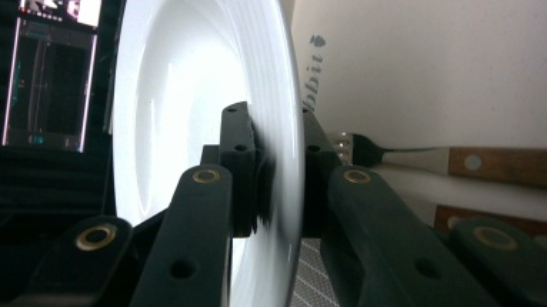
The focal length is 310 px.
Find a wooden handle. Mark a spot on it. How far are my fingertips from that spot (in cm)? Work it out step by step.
Where the fingertips would meet: pixel (271, 146), depth ~ 11.2 cm
Wooden handle: pixel (512, 166), depth ~ 11.1 cm
Ahead = object depth - fingertip depth = 11.1 - 11.2 = -0.1 cm
Right of the fingertips ~ 8.7 cm
Down from the fingertips ~ 0.7 cm
Total distance = sqrt(ahead**2 + right**2 + down**2) = sqrt((-0.1)**2 + 8.7**2 + 0.7**2) = 8.7 cm
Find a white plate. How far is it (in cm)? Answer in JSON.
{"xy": [204, 54], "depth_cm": 17.2}
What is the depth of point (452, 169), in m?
0.133
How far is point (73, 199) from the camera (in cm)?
184.8
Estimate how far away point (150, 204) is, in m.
0.218
